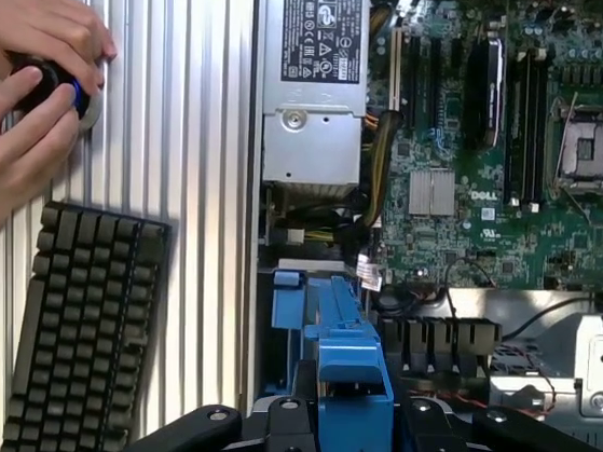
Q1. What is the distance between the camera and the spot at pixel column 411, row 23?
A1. approximately 425 mm

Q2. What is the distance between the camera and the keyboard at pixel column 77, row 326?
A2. approximately 414 mm

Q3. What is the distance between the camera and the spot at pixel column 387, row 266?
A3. approximately 423 mm

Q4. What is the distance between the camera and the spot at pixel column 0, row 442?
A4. approximately 450 mm

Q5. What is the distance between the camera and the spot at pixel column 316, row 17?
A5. approximately 277 mm

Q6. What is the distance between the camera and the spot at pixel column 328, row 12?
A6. approximately 277 mm

